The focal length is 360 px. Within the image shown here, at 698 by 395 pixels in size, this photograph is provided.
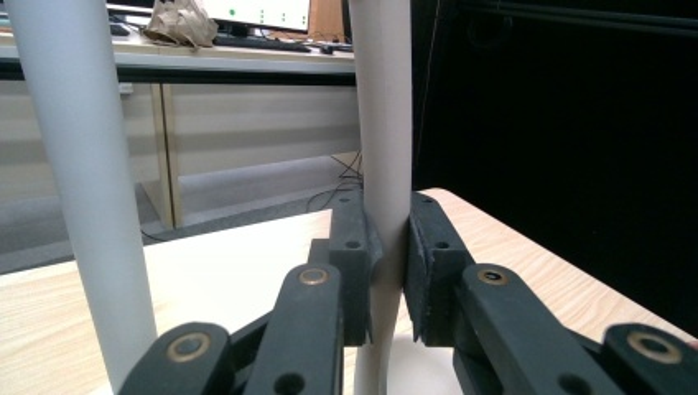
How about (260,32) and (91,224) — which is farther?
(260,32)

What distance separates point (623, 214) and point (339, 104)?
121.2cm

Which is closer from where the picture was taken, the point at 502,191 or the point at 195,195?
the point at 502,191

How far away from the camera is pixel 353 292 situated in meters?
0.080

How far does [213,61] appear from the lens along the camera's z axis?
1077 mm

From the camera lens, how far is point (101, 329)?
12.6 centimetres

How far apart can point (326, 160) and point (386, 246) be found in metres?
2.019

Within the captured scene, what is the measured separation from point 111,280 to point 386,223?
9.3 cm

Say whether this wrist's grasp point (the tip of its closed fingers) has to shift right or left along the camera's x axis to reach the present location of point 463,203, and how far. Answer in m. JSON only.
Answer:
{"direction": "right", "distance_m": 0.204}

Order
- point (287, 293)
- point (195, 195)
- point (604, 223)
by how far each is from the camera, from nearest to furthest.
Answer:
point (287, 293) < point (604, 223) < point (195, 195)

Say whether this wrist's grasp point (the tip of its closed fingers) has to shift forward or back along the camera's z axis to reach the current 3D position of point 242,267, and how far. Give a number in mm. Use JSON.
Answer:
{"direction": "forward", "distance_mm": 312}

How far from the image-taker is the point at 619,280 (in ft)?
3.450

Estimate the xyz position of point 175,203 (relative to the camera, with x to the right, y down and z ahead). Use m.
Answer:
(-0.697, 0.021, 1.426)

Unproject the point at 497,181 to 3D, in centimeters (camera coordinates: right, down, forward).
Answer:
(56.1, -6.1, 134.5)

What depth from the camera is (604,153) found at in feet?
3.388

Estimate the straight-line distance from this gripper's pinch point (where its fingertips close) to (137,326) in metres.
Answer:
0.097

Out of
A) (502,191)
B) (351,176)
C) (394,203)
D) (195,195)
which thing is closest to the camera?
(394,203)

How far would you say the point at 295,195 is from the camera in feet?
6.258

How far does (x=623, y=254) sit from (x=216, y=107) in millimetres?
1437

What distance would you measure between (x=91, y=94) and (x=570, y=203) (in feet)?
4.254

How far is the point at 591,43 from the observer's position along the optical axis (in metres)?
1.025

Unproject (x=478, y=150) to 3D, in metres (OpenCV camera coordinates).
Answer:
(0.506, -0.186, 1.400)

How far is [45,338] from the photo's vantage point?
0.309 meters

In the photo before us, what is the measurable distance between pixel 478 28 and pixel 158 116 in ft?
3.936

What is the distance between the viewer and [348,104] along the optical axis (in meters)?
1.777

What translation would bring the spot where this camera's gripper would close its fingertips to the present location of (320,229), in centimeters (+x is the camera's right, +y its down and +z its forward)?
(-5.2, 3.9, 40.6)

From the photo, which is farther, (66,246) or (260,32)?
(260,32)
